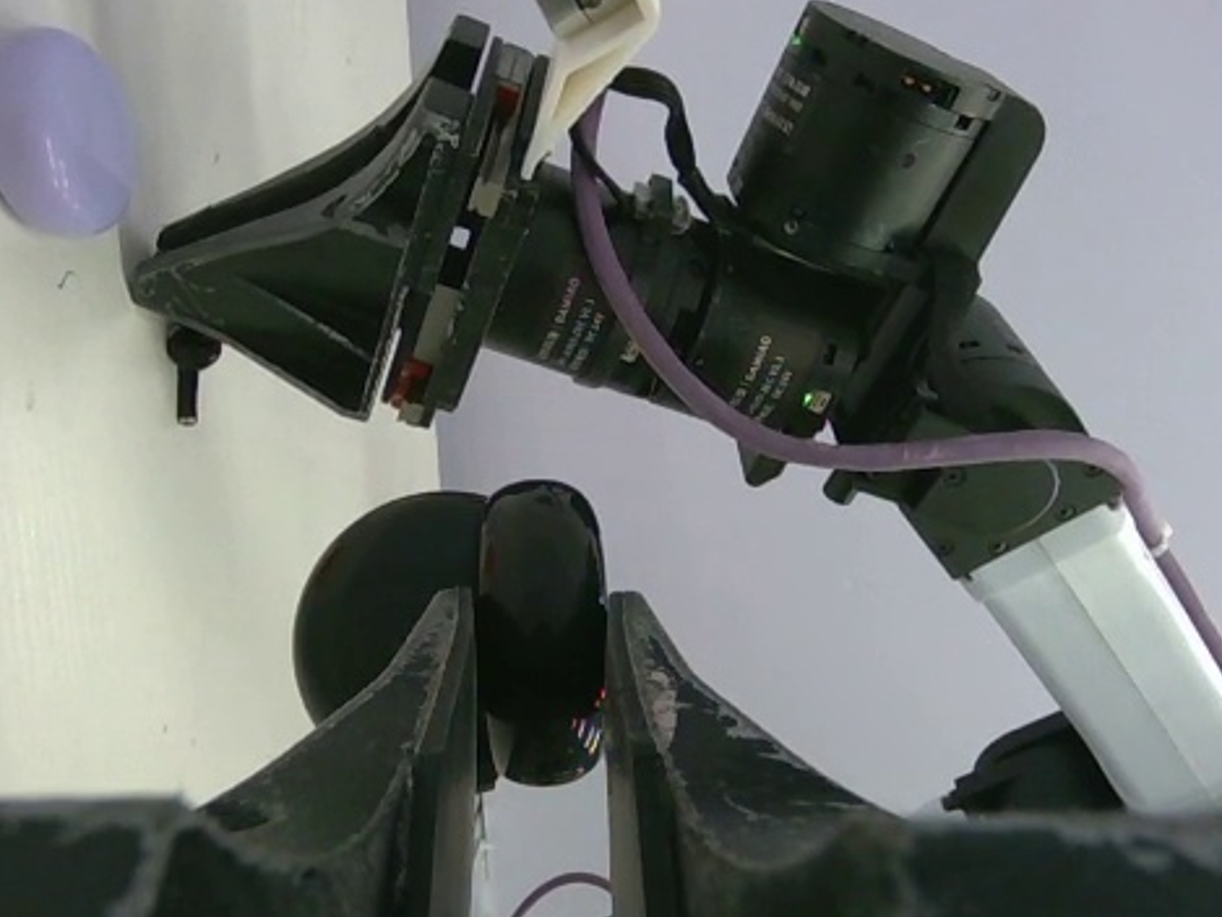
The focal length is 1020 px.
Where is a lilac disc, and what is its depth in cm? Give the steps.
Location: (53, 121)
Endpoints: (29, 29), (81, 236)
Size in the image = √((81 − 29)² + (236 − 29)²) = 213 px
True size ≈ 4.7 cm
Distance from the camera = focal length × true size / size in the image = 1020 × 4.7 / 213 = 22.5 cm
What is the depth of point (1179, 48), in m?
0.752
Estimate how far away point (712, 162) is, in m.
0.794
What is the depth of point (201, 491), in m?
0.347
